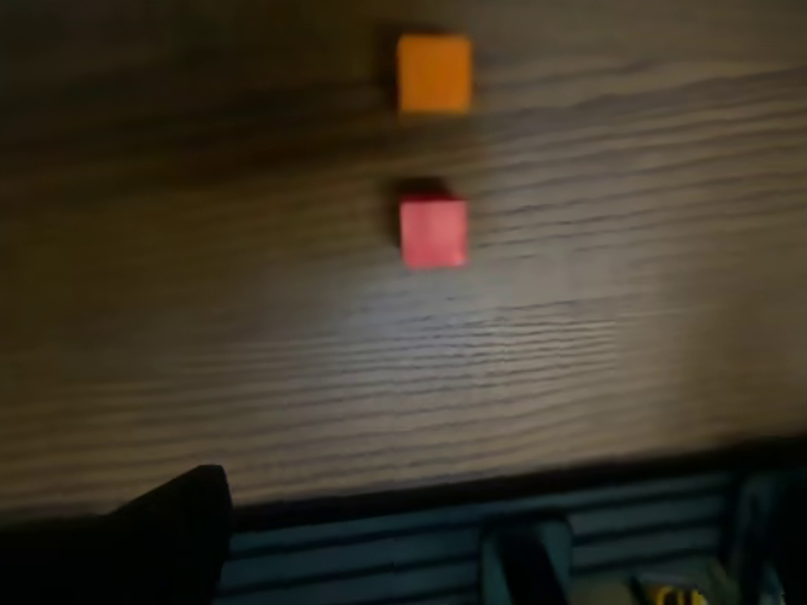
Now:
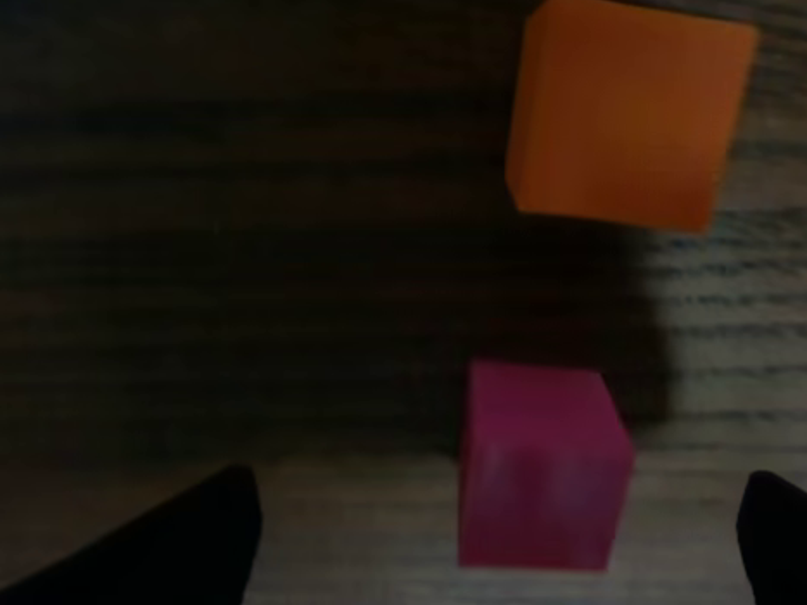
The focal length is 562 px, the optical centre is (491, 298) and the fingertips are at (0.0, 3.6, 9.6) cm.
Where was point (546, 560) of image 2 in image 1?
[441, 262]
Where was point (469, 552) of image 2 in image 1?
[408, 262]
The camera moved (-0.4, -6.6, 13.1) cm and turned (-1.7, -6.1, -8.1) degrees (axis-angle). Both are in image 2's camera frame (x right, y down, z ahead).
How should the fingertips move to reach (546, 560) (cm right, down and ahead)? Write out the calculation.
Match in image 1: (441, 262)
Lens distortion: small
Corrected for the turn = (441, 262) rotated by (1.7, 6.1, 8.1) degrees = (507, 243)
Parallax in y = 243 - 560 = -317 px
Pixels from centre = 243 - 298 = -55 px
Depth = (focal length × move down - pixels from centre × move ahead) / parallax = (562 × (-6.6) - (-55) × 13.1) / (-317) = (-3709.2 - (-720.5)) / (-317) = -2988.7 / (-317) = 9.4 cm
Right of the camera = (x - centre x) × depth / focal length = (546 - 491) × 9.4 / 562 = 0.9 cm
Down from the camera = (y - centre y) × depth / focal length = (560 - 298) × 9.4 / 562 = 4.4 cm
From the fingertips = (right, down, depth) - fingertips = (0.9, 4.4, 9.4) - (0.0, 3.6, 9.6) = (0.9, 0.8, -0.2) cm
If I closed now, would that point be between the fingertips? yes
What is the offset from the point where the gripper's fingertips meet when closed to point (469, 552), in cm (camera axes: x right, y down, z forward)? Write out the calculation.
Match in image 1: (408, 262)
Lens distortion: small
Corrected for the turn = (408, 262) rotated by (1.7, 6.1, 8.1) degrees = (475, 239)
Parallax in y = 239 - 552 = -313 px
Pixels from centre = 239 - 298 = -59 px
Depth = (focal length × move down - pixels from centre × move ahead) / parallax = (562 × (-6.6) - (-59) × 13.1) / (-313) = (-3709.2 - (-772.9)) / (-313) = -2936.3 / (-313) = 9.4 cm
Right of the camera = (x - centre x) × depth / focal length = (469 - 491) × 9.4 / 562 = -0.4 cm
Down from the camera = (y - centre y) × depth / focal length = (552 - 298) × 9.4 / 562 = 4.2 cm
From the fingertips = (right, down, depth) - fingertips = (-0.4, 4.2, 9.4) - (0.0, 3.6, 9.6) = (-0.4, 0.6, -0.2) cm
If I closed now, would that point be between the fingertips? yes
